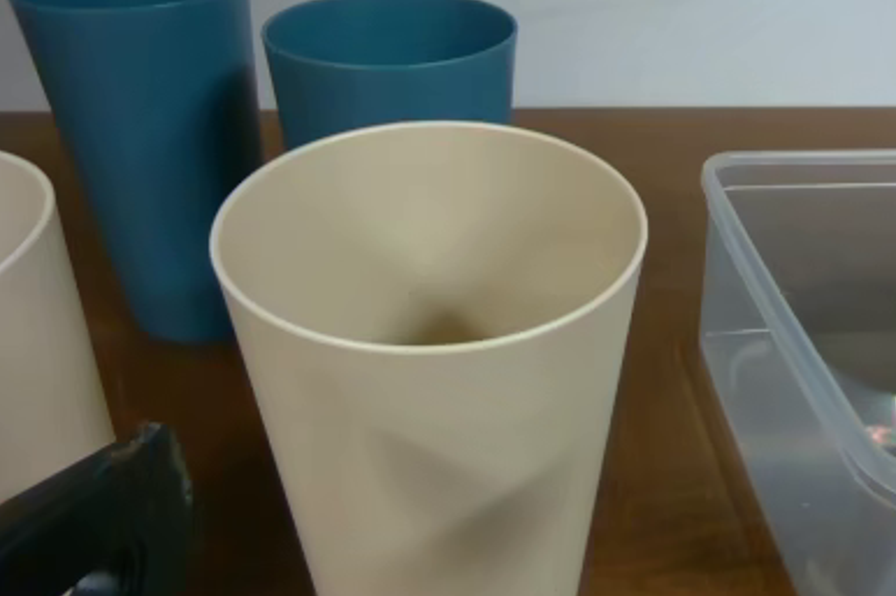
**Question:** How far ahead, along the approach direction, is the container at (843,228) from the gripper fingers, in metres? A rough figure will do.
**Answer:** 0.25 metres.

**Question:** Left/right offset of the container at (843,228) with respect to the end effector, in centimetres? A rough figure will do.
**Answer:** Right 14 centimetres.

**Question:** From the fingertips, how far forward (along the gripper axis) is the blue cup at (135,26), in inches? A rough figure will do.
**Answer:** 8 inches.

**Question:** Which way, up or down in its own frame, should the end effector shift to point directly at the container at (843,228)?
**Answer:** Down.

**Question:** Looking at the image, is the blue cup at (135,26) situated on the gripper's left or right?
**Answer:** Left.

